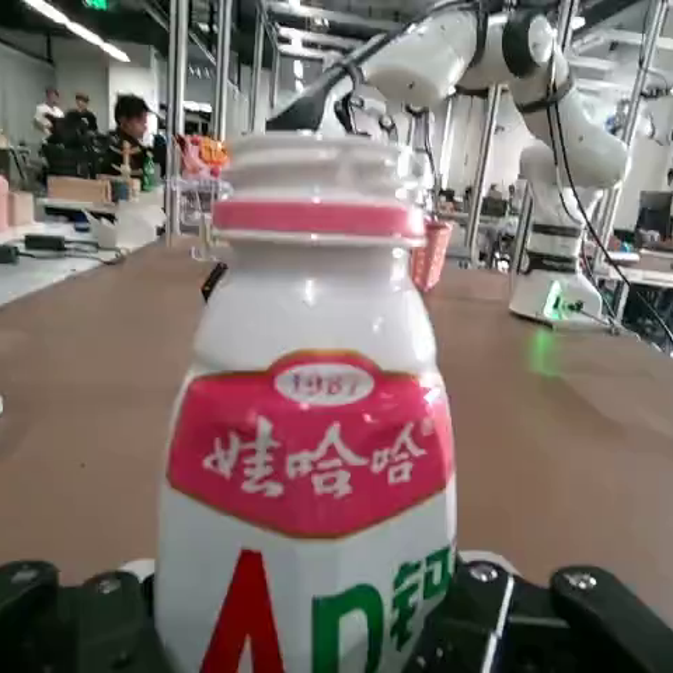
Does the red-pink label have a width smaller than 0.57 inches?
No.
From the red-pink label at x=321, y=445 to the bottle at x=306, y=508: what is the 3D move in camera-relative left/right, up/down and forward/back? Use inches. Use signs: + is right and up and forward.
[-0.1, -0.4, 0.0]
